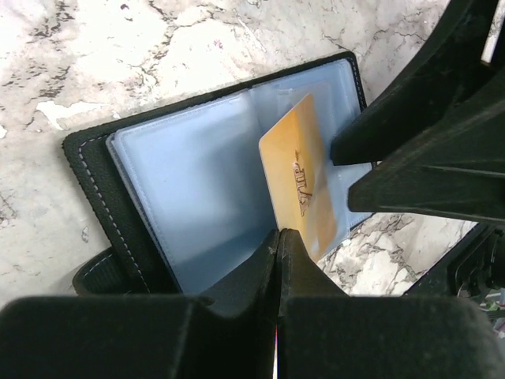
Question: If the gripper moves 3 inches in the direction it points, is it still short of the gold-tan card, or not? Answer yes or no.
Answer: No

